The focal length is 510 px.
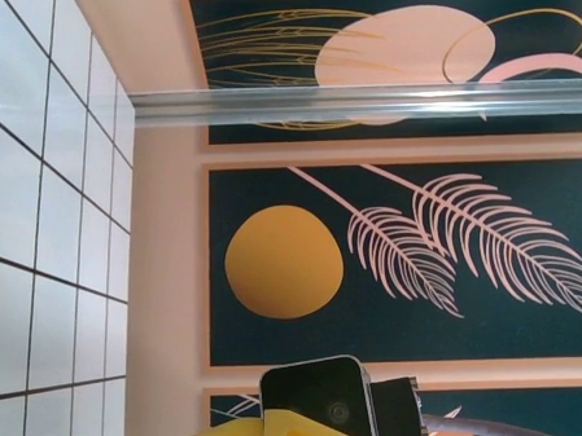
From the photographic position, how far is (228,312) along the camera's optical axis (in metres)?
0.76

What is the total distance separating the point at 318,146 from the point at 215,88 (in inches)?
7.34

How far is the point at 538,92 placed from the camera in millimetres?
851

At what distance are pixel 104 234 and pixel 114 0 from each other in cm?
27.3

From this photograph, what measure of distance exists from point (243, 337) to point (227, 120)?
0.34 m

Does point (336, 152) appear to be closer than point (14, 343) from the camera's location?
No

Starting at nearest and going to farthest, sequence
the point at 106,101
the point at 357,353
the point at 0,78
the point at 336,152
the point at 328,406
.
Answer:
the point at 328,406, the point at 0,78, the point at 106,101, the point at 357,353, the point at 336,152

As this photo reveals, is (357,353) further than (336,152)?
No

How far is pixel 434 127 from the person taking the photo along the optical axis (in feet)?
2.80

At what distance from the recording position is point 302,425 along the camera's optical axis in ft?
0.27

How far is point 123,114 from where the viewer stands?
2.358ft

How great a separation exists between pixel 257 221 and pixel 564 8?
1.609ft

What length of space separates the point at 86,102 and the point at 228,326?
0.37 metres

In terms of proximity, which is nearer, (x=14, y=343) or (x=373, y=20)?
(x=14, y=343)

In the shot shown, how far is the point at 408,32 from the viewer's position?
2.318ft

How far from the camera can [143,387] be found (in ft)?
2.31

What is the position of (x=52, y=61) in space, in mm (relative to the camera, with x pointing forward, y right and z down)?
(476, -225, -148)

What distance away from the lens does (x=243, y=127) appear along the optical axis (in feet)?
2.77

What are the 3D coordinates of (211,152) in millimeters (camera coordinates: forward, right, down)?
(830, -128, -106)

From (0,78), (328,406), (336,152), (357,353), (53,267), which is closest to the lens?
(328,406)

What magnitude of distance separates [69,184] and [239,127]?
1.261 ft

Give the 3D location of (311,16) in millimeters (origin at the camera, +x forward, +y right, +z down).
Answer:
(660, 25, -252)

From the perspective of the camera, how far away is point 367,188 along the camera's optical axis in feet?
2.70
